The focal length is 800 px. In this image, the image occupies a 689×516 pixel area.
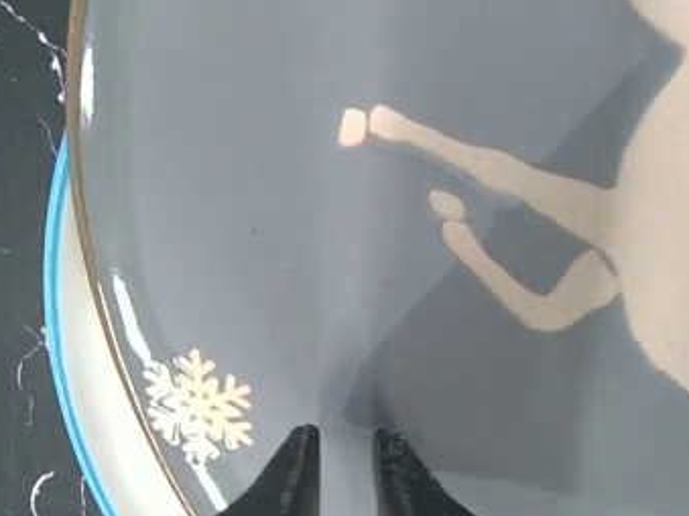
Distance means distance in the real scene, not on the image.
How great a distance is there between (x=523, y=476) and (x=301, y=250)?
65mm

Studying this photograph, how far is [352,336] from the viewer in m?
0.16

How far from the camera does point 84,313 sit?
17.3 centimetres

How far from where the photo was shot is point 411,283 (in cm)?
15.5

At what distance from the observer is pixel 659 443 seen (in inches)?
5.93

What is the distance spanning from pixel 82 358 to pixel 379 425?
6.6 cm

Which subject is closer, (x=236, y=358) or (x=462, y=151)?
(x=462, y=151)

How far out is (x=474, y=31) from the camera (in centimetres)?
14.2

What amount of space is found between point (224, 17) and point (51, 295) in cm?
7.0

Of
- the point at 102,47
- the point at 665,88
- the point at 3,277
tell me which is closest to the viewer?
the point at 665,88

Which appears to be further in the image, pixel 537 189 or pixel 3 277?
pixel 3 277

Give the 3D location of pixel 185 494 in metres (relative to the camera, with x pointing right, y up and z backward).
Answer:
(-0.036, -0.055, -0.178)

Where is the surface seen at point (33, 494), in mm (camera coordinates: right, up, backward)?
(-81, -62, -202)

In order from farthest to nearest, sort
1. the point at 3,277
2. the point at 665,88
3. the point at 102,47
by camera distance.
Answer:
the point at 3,277, the point at 102,47, the point at 665,88

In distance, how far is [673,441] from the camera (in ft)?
0.49

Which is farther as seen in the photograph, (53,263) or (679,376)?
(53,263)

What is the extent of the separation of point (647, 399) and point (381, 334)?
2.10 inches

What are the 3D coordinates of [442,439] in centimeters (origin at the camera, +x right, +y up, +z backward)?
(2.0, -3.8, -16.1)

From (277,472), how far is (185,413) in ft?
0.21

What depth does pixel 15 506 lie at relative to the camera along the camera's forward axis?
0.672 feet

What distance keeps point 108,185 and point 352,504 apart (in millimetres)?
85

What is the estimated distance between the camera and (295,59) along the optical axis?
151 mm

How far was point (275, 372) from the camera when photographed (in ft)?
0.55
